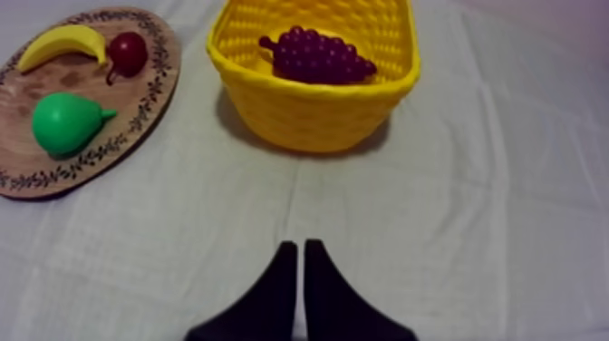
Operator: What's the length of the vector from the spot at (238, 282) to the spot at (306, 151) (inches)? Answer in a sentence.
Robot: I'd say 5.6 in.
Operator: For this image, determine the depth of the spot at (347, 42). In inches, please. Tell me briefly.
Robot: 17.0 in, roughly.
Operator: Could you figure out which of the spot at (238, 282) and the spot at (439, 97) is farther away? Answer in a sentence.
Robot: The spot at (439, 97) is deeper.
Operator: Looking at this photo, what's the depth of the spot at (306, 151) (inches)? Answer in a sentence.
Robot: It's about 13.5 in away.
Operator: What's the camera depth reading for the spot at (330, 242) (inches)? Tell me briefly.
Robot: Close to 11.8 in.
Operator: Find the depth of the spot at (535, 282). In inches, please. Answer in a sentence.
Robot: It's roughly 11.9 in from the lens.
